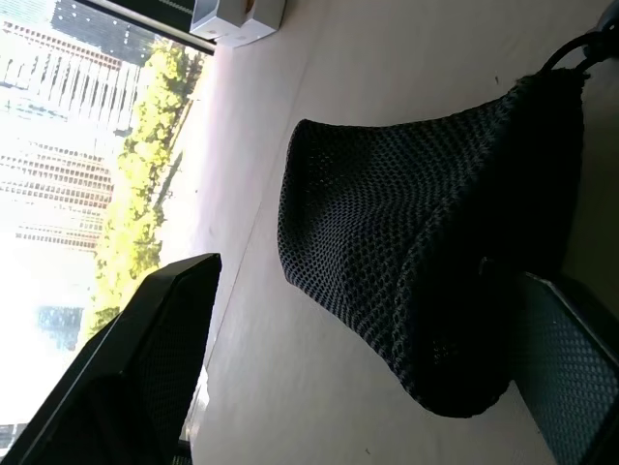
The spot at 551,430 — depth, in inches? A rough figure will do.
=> 3 in
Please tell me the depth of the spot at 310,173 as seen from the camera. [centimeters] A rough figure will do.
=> 19 cm
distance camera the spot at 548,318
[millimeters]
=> 71 mm
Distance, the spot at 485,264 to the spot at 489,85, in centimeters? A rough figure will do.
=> 8 cm
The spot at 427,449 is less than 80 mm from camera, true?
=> no
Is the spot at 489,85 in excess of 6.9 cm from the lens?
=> yes
